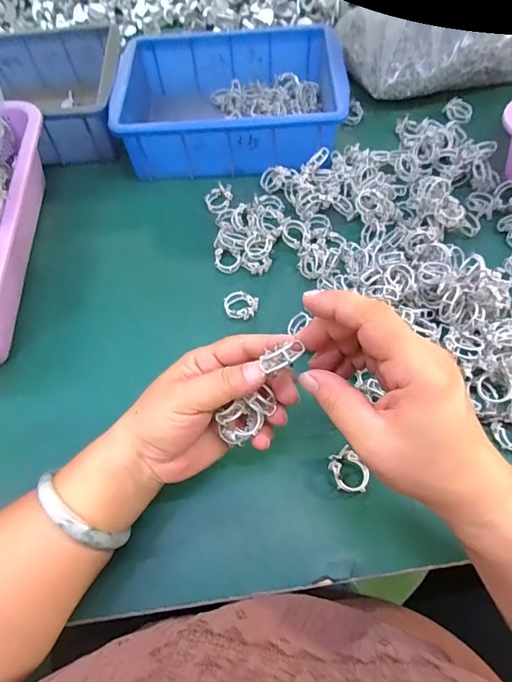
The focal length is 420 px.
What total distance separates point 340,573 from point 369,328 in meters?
0.183

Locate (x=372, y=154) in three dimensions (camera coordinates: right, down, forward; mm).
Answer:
(121, -192, 435)

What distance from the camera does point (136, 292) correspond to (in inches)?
15.90

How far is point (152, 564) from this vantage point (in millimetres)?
291

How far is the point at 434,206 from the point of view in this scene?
0.388m

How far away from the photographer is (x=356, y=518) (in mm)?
301

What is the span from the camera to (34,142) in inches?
16.14

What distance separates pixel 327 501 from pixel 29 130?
0.435 m

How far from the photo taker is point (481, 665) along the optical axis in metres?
0.310

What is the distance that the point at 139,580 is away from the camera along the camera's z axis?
0.941 feet

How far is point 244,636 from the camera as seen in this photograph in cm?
20.9

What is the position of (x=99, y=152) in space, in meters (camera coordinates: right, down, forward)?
(-0.181, -0.218, 0.487)

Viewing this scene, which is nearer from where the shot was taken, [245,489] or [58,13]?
[245,489]

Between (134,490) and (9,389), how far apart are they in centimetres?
17.9

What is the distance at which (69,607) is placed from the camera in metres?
0.258

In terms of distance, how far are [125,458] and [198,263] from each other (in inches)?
8.60

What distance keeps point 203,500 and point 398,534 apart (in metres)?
0.139

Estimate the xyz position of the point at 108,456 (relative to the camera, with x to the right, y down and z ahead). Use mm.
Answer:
(-92, 71, 261)

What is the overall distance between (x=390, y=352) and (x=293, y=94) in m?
0.439

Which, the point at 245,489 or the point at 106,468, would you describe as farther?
the point at 245,489

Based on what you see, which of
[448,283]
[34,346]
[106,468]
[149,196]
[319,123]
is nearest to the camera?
[106,468]

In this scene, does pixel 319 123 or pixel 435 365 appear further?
pixel 319 123

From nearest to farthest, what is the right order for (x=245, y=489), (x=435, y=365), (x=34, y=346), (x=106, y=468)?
(x=435, y=365) < (x=106, y=468) < (x=245, y=489) < (x=34, y=346)
